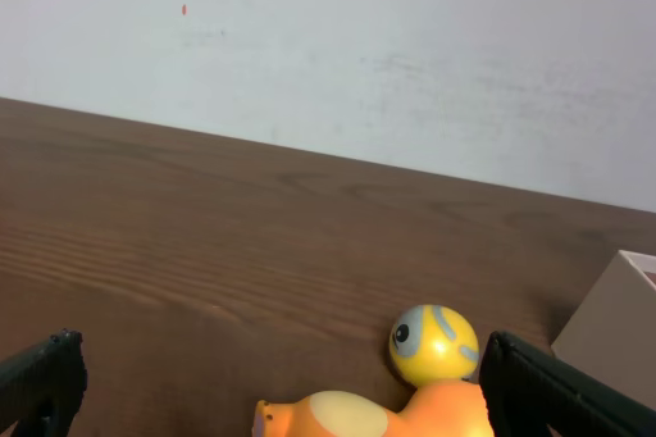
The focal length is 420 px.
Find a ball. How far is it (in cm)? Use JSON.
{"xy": [432, 340], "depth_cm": 26.4}
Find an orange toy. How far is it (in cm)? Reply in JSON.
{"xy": [446, 412], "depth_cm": 21.3}
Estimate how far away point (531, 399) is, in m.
0.079
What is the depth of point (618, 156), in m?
0.562
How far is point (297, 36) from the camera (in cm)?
54.1
